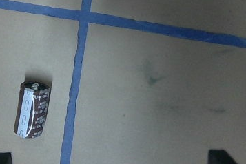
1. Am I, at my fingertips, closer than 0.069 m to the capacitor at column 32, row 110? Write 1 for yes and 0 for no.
0
